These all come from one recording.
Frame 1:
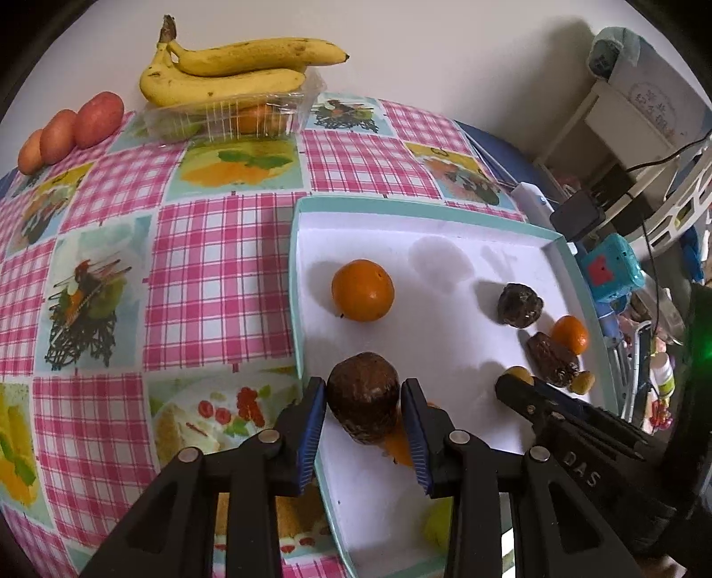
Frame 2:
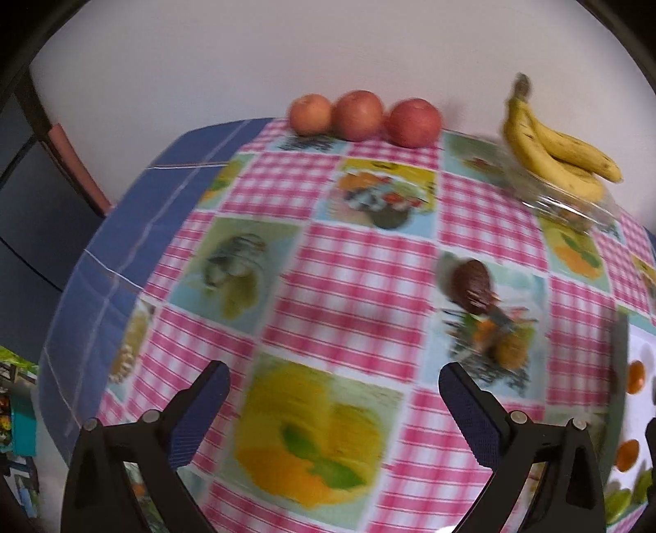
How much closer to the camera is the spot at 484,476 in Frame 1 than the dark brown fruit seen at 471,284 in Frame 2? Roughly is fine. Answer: 11 centimeters
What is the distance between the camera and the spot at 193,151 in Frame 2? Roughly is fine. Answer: 38 centimeters
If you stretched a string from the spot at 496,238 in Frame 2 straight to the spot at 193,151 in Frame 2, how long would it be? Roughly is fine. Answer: 51 centimeters
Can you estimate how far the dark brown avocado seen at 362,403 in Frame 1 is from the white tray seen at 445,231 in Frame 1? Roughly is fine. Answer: 16 centimeters
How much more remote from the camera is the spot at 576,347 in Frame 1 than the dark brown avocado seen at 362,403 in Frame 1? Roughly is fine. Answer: 8 centimeters
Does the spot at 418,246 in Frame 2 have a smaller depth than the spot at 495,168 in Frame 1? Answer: yep
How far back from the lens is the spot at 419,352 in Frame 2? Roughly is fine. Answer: 17 centimeters
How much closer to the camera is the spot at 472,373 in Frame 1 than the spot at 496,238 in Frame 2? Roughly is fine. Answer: 3 centimeters
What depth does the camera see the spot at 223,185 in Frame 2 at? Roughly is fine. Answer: 30 centimeters
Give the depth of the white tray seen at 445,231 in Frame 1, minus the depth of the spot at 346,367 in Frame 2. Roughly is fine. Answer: 4 centimeters
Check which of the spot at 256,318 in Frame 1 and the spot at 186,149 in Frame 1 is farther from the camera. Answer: the spot at 186,149 in Frame 1
